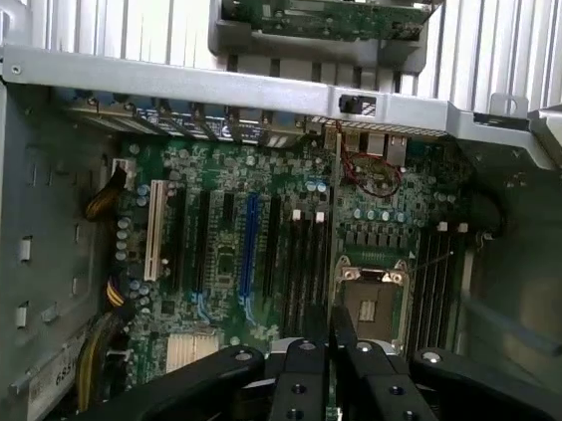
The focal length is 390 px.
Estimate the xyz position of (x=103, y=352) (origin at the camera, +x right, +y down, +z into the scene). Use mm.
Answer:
(-124, 100, 277)

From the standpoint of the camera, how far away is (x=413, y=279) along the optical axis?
37.4cm

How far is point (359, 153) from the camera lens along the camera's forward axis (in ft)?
1.151

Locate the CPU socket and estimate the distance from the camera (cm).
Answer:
(375, 299), 37.2 cm

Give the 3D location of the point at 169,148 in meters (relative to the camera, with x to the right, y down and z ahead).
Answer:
(-0.098, -0.055, 0.349)

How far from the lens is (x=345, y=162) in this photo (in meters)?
0.357

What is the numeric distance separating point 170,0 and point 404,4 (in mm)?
206

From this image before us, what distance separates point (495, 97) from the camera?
15.32 inches

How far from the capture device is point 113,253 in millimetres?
355

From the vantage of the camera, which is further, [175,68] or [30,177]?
[30,177]

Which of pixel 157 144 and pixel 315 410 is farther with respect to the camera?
pixel 157 144

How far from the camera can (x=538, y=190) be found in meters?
0.284

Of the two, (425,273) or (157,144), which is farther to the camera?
(425,273)

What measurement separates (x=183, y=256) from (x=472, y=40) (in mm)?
353

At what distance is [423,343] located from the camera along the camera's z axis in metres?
0.380

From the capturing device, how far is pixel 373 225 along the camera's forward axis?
36.7 cm

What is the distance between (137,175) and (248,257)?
0.122 metres

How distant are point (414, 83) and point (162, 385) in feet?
1.214
